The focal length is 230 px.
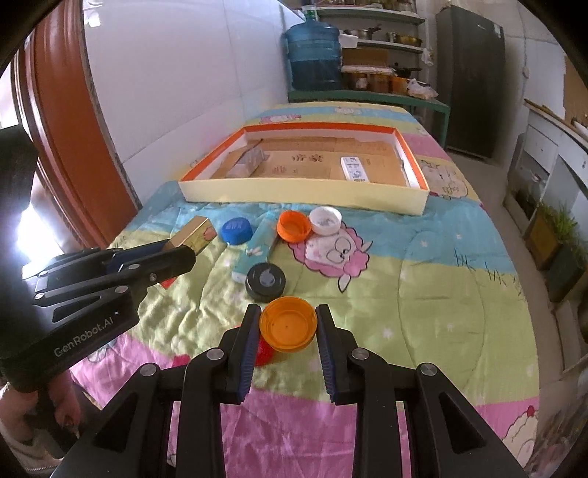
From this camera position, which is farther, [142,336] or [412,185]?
[412,185]

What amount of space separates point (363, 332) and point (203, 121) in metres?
0.502

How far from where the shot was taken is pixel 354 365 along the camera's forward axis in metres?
0.073

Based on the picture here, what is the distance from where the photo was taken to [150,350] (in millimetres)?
145

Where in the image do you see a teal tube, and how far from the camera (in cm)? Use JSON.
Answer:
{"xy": [255, 252], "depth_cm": 19.1}

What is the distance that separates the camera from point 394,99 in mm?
798

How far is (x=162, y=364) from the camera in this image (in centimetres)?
13.6

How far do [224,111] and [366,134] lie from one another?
360 millimetres

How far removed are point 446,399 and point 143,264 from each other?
0.505 ft

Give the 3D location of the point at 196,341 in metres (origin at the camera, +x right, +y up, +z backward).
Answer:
(-0.070, -0.067, -0.150)

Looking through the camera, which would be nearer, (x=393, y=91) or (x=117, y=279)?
(x=117, y=279)

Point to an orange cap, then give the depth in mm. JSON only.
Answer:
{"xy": [288, 329], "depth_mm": 112}

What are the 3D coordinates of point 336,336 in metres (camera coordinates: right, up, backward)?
(0.020, -0.036, -0.090)

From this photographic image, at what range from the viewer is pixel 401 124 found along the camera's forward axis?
460 mm

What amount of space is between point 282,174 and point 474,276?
0.853 feet

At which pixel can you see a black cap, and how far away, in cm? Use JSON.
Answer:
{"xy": [265, 281], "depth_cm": 16.3}

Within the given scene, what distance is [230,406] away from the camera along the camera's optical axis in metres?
0.115

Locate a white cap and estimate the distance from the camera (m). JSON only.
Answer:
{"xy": [325, 220], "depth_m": 0.222}

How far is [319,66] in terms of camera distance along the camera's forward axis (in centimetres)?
82.4

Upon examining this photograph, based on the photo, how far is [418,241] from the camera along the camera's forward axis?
0.192 meters

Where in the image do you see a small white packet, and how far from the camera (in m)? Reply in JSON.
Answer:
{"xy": [353, 170], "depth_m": 0.262}

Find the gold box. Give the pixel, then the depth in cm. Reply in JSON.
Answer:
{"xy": [194, 230], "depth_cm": 15.3}

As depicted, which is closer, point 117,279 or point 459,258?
point 117,279
